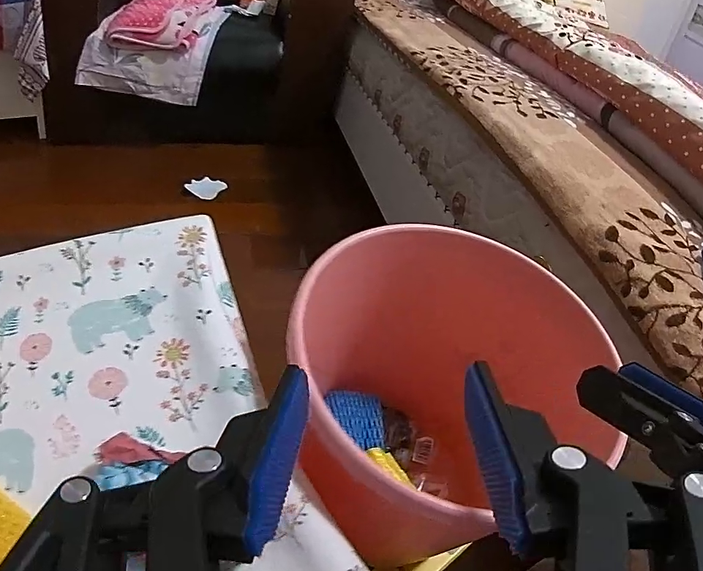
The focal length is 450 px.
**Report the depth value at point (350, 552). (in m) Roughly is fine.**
0.19

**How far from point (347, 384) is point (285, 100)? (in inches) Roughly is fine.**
42

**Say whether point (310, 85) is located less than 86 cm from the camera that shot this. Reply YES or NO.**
NO

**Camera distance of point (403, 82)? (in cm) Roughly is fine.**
92

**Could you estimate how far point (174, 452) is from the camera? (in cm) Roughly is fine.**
20

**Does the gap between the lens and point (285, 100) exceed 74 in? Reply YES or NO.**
NO

